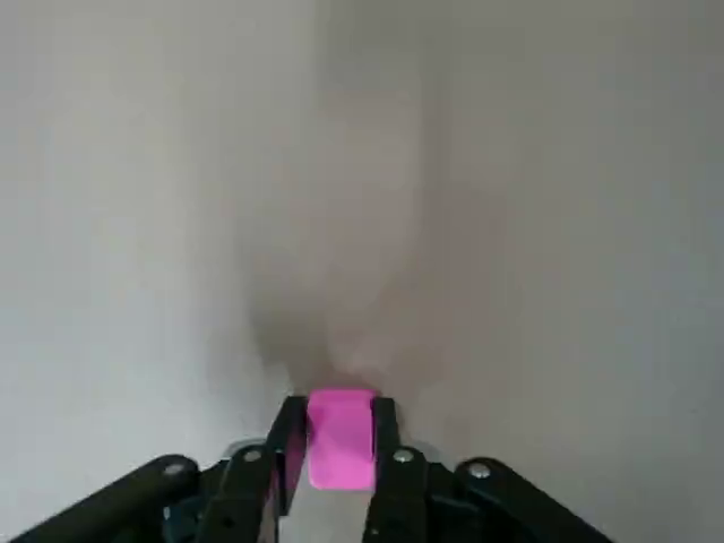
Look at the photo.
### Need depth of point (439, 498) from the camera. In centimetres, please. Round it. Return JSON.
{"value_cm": 10}

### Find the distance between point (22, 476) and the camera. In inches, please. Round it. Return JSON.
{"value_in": 7}

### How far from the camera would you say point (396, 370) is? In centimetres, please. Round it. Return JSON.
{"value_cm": 16}

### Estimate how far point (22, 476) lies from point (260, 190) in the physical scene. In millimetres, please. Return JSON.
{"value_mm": 154}

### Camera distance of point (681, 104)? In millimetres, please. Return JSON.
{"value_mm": 137}

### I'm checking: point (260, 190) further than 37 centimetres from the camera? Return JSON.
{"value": false}

